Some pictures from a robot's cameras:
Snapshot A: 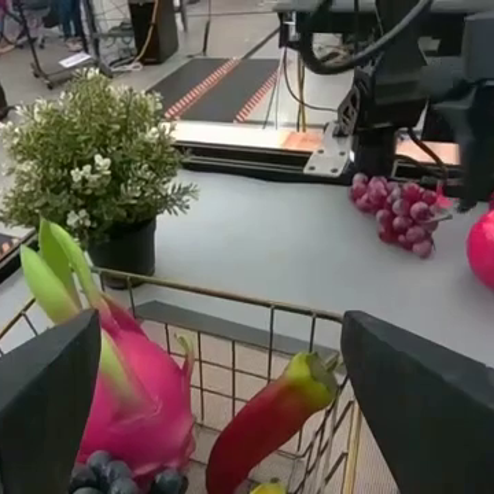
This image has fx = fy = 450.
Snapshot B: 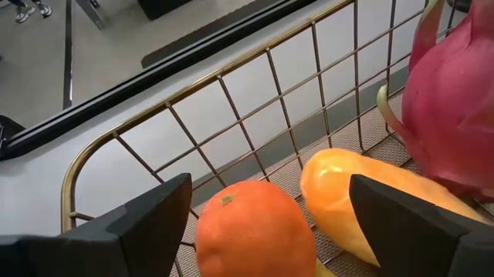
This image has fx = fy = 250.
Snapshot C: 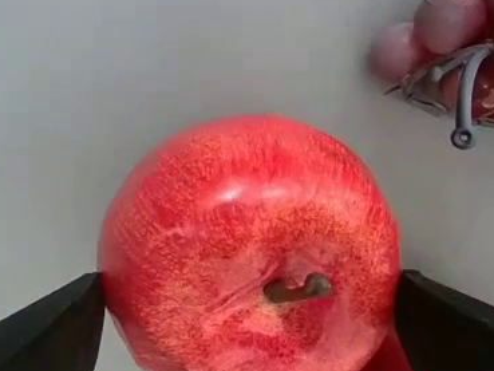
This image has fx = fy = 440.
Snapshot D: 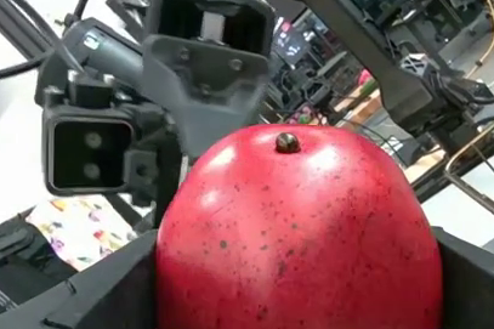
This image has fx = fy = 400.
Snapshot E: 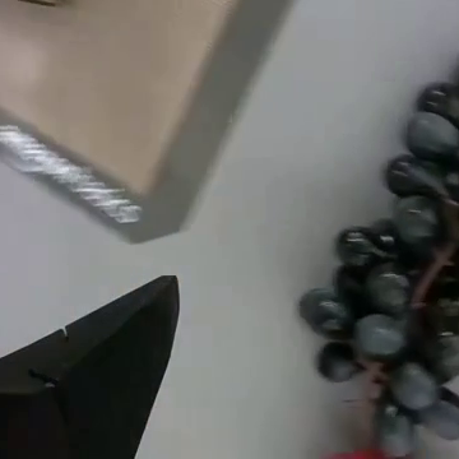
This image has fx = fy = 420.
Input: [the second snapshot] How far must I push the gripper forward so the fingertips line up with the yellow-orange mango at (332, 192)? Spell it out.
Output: twenty-five millimetres
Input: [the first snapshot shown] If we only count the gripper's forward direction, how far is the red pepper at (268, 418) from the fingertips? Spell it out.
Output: one hundred eighteen millimetres
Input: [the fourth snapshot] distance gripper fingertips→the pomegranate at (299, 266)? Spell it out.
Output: thirty-two millimetres
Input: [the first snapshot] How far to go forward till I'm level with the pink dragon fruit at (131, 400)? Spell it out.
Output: one hundred twenty millimetres
